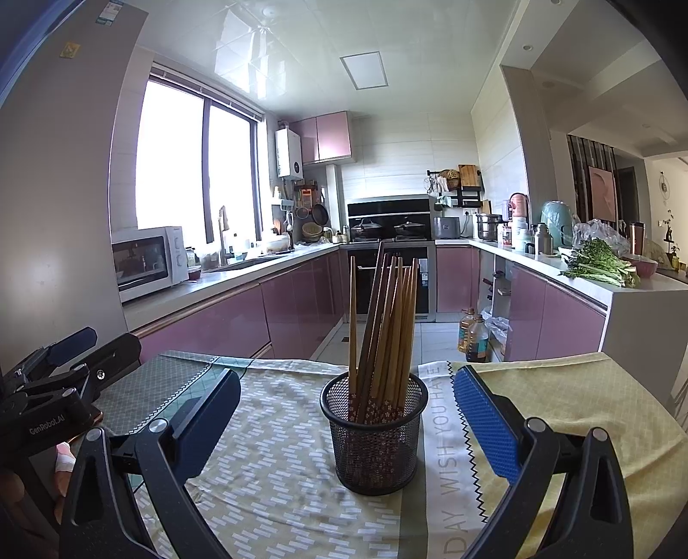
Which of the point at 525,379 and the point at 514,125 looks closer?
the point at 525,379

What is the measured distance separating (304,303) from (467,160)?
2378 millimetres

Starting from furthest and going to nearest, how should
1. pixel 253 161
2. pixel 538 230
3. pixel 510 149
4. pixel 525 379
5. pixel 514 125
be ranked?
1. pixel 253 161
2. pixel 510 149
3. pixel 514 125
4. pixel 538 230
5. pixel 525 379

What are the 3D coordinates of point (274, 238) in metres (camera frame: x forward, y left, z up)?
(2.198, 0.617, 0.512)

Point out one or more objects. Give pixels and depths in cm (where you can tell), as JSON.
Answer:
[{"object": "microwave", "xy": [151, 262], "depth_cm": 79.6}, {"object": "black mesh holder", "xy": [374, 434]}, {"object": "patterned tablecloth", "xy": [267, 473], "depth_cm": 22.3}]

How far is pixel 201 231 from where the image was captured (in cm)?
166.1

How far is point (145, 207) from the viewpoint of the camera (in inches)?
45.15

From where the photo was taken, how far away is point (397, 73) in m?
1.590

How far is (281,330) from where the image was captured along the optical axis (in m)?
1.435

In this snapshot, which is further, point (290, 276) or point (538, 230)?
point (290, 276)

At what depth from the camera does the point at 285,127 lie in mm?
2345

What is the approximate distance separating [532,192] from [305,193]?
90.25 inches

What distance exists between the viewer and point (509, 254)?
1.175 m

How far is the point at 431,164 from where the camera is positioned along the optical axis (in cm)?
256.6

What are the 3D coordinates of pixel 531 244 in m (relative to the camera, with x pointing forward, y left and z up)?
(1.109, -0.963, 0.278)

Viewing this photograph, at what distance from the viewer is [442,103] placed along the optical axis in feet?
6.966

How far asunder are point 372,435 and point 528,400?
246 mm

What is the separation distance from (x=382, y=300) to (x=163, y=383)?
1.400 feet
